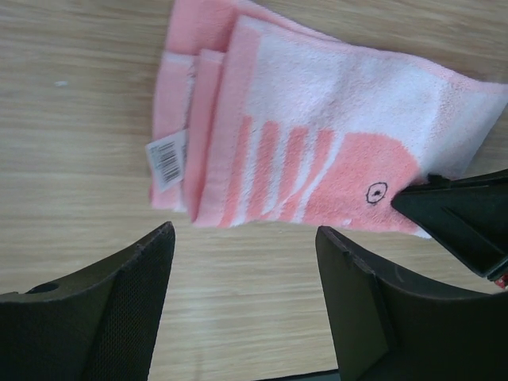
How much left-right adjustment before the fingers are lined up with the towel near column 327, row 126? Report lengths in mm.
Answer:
52 mm right.
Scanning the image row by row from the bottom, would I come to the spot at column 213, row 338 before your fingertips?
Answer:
Yes.
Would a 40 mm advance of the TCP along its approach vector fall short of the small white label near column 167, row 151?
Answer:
Yes.
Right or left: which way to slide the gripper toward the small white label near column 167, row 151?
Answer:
Left.
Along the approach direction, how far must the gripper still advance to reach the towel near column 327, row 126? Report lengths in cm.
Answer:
Roughly 8.4 cm.
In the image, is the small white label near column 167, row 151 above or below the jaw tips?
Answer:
Above.
